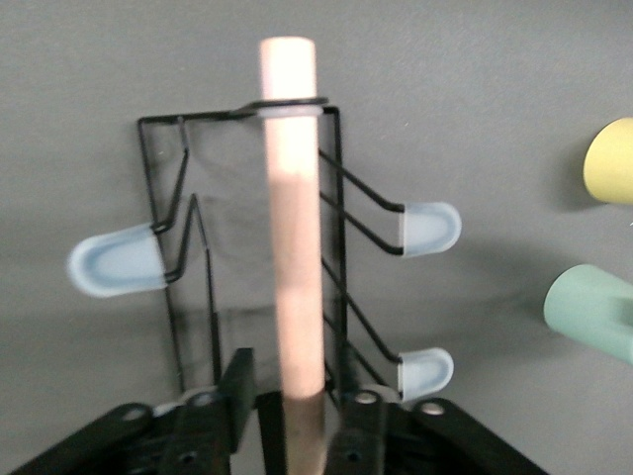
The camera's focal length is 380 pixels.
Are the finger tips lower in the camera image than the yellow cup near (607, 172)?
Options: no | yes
yes
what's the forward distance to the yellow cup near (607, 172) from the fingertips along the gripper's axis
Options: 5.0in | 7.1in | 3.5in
7.1in
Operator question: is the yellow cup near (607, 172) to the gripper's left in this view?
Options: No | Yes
No
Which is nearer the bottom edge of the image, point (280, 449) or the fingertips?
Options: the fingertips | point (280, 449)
point (280, 449)
